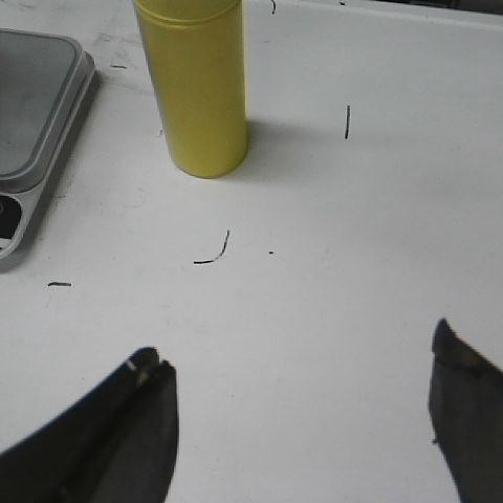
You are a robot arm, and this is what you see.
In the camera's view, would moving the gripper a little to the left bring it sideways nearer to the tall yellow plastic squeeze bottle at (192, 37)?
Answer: yes
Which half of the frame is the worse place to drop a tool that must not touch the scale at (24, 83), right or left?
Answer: left
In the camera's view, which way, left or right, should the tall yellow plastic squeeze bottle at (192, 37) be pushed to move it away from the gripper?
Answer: left
